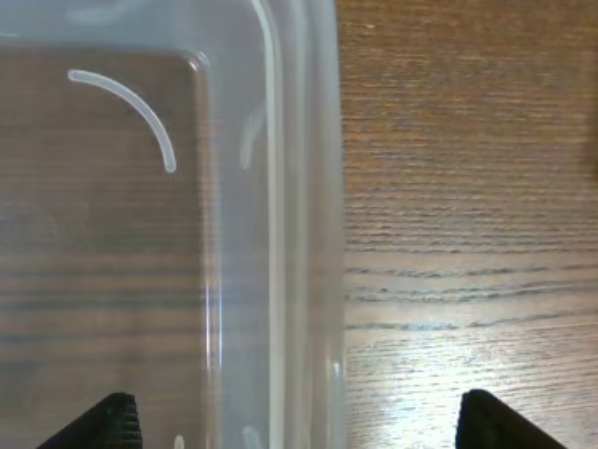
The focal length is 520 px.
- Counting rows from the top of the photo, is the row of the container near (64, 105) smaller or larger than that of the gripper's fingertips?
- The row number is smaller for the container near (64, 105).
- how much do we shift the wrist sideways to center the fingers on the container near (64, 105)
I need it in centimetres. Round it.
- About 7 centimetres left.
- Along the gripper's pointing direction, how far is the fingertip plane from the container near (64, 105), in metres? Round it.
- Looks like 0.08 metres.
